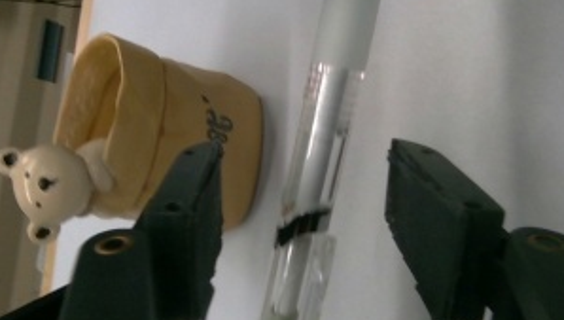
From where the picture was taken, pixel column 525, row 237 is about 68mm away.
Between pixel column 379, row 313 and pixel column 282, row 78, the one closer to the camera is pixel column 379, row 313.
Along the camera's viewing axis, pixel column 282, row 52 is 206mm out.
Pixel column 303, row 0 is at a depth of 202mm.
